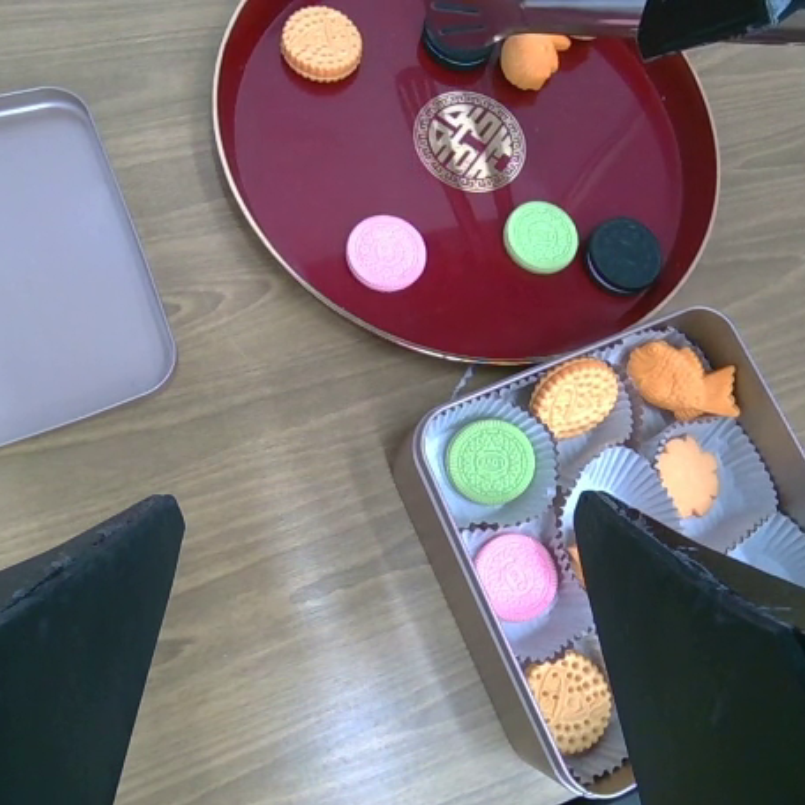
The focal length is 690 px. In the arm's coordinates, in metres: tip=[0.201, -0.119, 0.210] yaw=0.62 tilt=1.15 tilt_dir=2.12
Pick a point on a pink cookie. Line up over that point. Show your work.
Pink cookie: at (516, 572)
Going straight down, the gripper lands at: (318, 570)
Gap right in the picture: about 0.098 m
Gap up in the picture: about -0.001 m
Picture right, in the arm's axes = (cos(yaw), sin(yaw)) = (cos(0.62), sin(0.62)) = (0.814, 0.581)
Picture up, in the arm's axes = (-sin(yaw), cos(yaw)) = (-0.581, 0.814)
Move = gap right * picture right + gap up * picture up = 0.098 * (0.814, 0.581) + (-0.001) * (-0.581, 0.814) = (0.080, 0.056) m
Goal = tip + move = (0.201, -0.119) + (0.080, 0.056) = (0.281, -0.063) m
Distance to move = sqrt(0.080^2 + 0.056^2) = 0.098 m
Lined up before the move (within 0.02 m)? 0.098 >= 0.02, so no
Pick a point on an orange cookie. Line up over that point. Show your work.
Orange cookie: at (320, 48)
Going straight down, the gripper lands at: (318, 570)
Gap right in the picture: about -0.007 m
Gap up in the picture: about 0.295 m
Picture right, in the arm's axes = (cos(yaw), sin(yaw)) = (cos(0.62), sin(0.62)) = (0.814, 0.581)
Picture up, in the arm's axes = (-sin(yaw), cos(yaw)) = (-0.581, 0.814)
Move = gap right * picture right + gap up * picture up = -0.007 * (0.814, 0.581) + 0.295 * (-0.581, 0.814) = (-0.177, 0.236) m
Goal = tip + move = (0.201, -0.119) + (-0.177, 0.236) = (0.024, 0.117) m
Distance to move = sqrt((-0.177)^2 + 0.236^2) = 0.295 m
Lined up before the move (within 0.02 m)? 0.295 >= 0.02, so no
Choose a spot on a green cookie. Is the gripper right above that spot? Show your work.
Green cookie: at (489, 458)
Going straight down, the gripper lands at: (318, 570)
Gap right in the picture: about 0.085 m
Gap up in the picture: about 0.056 m
Picture right, in the arm's axes = (cos(yaw), sin(yaw)) = (cos(0.62), sin(0.62)) = (0.814, 0.581)
Picture up, in the arm's axes = (-sin(yaw), cos(yaw)) = (-0.581, 0.814)
Move = gap right * picture right + gap up * picture up = 0.085 * (0.814, 0.581) + 0.056 * (-0.581, 0.814) = (0.037, 0.095) m
Goal = tip + move = (0.201, -0.119) + (0.037, 0.095) = (0.238, -0.024) m
Distance to move = sqrt(0.037^2 + 0.095^2) = 0.102 m
Lined up (within 0.02 m)? 0.102 >= 0.02, so no
